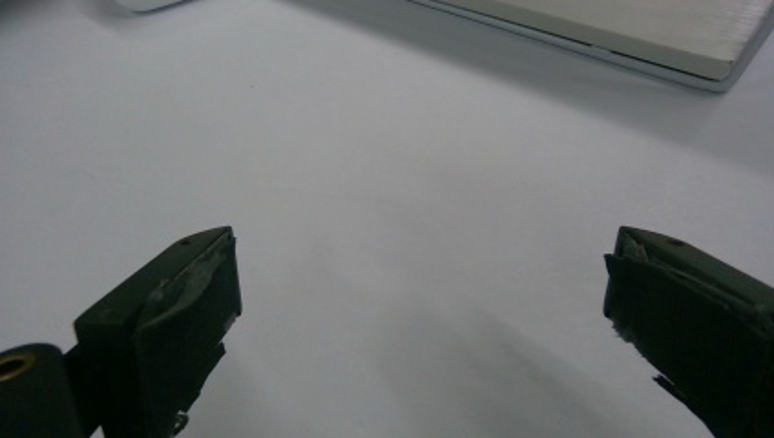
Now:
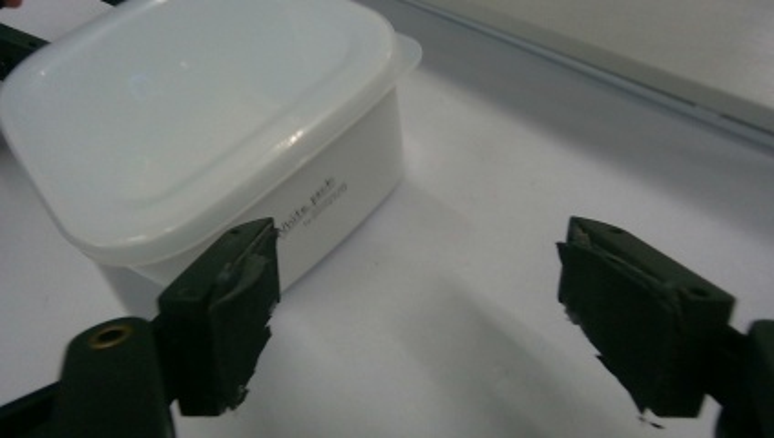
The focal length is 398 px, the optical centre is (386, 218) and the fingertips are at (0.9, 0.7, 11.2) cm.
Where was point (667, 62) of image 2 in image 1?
[568, 14]
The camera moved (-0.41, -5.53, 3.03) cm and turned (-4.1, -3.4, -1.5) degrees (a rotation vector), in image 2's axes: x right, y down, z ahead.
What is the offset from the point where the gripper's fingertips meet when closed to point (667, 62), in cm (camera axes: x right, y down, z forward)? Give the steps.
Same point in image 1: (568, 14)
Lens distortion: small
Without the rotation = (568, 14) rotated by (4.1, 3.4, 1.5) degrees = (612, -25)
Shift in y = -25 − 62 = -87 px
Pixels from centre = -25 − 218 = -243 px
Depth = (focal length × move down − pixels from centre × move ahead) ÷ shift = (398 × (-5.53) − (-243) × 3.03) ÷ (-87) = (-2200.94 − (-736.29)) ÷ (-87) = -1464.65 ÷ (-87) = 16.8 cm
Right of the camera = (x − centre x) × depth ÷ focal length = (667 − 386) × 16.8 ÷ 398 = 11.9 cm
Down from the camera = (y − centre y) × depth ÷ focal length = (62 − 218) × 16.8 ÷ 398 = -6.6 cm
From the fingertips = (right, down, depth) − fingertips = (11.9, -6.6, 16.8) − (0.9, 0.7, 11.2) = (11.0, -7.3, 5.6) cm
Between the fingers? no
